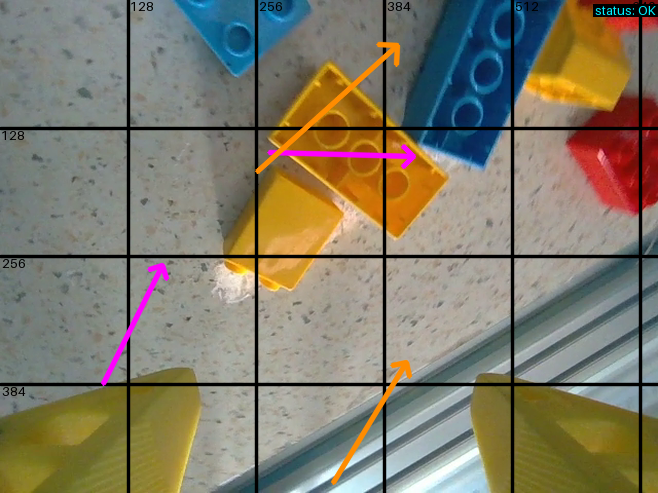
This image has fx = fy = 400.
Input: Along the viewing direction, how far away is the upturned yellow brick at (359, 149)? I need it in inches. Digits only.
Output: 5.6
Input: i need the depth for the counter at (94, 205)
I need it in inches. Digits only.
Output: 5.7
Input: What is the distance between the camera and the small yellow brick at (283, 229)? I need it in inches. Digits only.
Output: 6.0
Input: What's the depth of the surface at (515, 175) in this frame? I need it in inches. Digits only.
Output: 7.4
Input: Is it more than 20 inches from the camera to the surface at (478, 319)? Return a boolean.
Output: False
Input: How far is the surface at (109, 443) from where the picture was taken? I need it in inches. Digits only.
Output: 2.4
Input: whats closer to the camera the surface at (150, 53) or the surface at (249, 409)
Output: surface at (150, 53)
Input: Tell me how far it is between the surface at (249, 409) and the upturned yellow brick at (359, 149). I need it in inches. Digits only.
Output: 5.6
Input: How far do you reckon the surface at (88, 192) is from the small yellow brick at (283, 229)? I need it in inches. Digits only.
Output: 2.8
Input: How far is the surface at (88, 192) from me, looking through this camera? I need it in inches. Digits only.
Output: 5.6
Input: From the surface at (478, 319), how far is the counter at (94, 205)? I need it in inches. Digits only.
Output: 7.6
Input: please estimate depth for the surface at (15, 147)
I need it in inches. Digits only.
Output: 5.2
